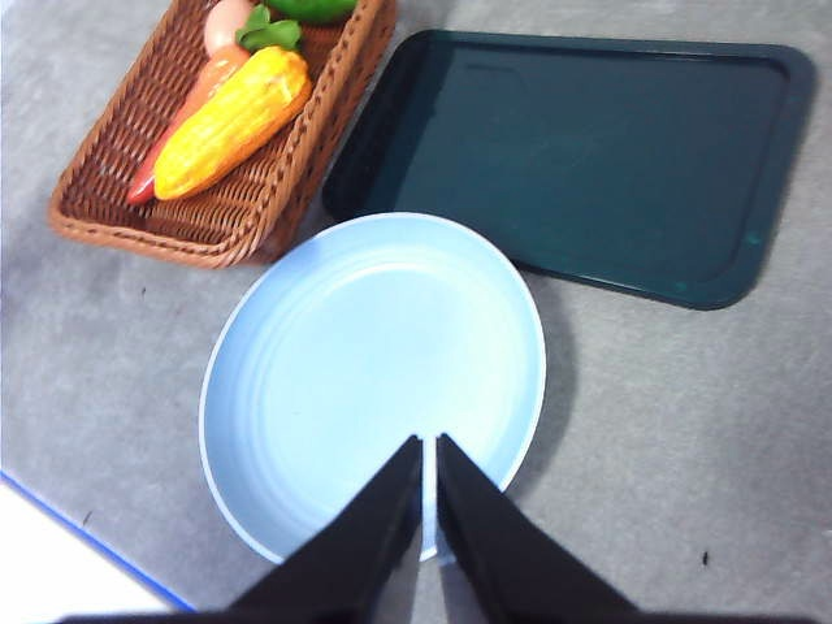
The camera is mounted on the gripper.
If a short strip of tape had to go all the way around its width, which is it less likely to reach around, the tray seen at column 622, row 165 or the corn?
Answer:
the tray
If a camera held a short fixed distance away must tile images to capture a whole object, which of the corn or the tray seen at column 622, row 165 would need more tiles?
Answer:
the tray
